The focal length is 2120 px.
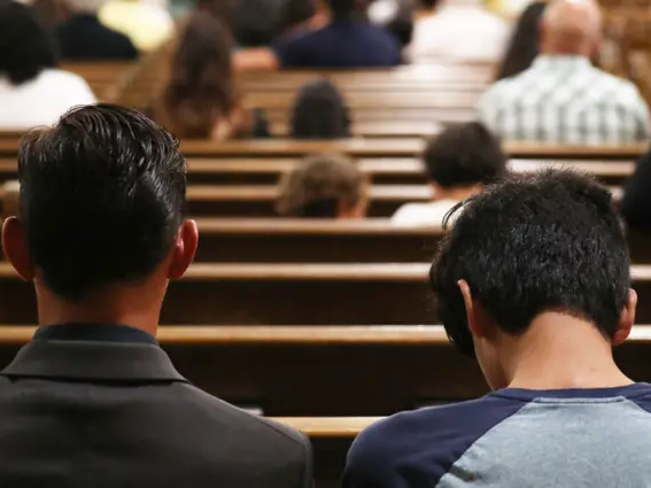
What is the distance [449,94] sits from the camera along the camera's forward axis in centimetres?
1035

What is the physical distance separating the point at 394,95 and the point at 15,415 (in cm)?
836

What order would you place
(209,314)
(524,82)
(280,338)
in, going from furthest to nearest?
(524,82) → (209,314) → (280,338)

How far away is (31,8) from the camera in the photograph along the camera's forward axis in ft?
27.5

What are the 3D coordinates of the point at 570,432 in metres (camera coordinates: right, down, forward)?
(0.25, 0.19, 2.14)

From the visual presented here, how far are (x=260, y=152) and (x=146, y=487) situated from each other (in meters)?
5.58

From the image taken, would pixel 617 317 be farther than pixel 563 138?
No

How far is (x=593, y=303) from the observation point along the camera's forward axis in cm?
230

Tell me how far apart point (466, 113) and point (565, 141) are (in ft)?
6.07

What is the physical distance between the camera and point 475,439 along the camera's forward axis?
2.18 m

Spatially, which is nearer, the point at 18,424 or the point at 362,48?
the point at 18,424

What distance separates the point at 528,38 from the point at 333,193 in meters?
3.52

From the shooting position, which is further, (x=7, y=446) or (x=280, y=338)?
(x=280, y=338)

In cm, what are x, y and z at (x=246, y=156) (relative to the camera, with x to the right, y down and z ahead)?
(-29, -32, 774)

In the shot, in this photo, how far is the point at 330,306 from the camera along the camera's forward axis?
187 inches

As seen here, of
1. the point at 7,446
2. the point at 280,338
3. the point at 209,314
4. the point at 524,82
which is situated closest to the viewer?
the point at 7,446

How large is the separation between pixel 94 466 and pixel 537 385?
0.48m

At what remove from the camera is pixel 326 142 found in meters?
7.70

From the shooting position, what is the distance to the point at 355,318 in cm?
476

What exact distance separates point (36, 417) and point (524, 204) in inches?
24.8

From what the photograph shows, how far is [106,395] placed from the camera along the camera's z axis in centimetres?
209

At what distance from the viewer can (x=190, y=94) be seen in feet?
28.0

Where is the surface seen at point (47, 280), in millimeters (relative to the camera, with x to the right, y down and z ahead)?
(-287, 38, 2189)
